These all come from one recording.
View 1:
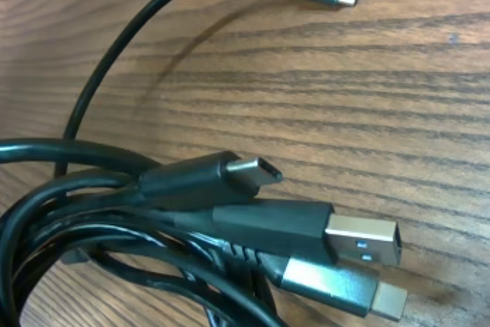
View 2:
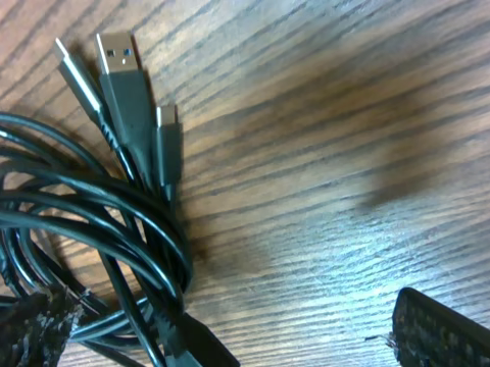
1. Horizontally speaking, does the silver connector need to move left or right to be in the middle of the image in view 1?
left
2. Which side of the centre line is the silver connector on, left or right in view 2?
left
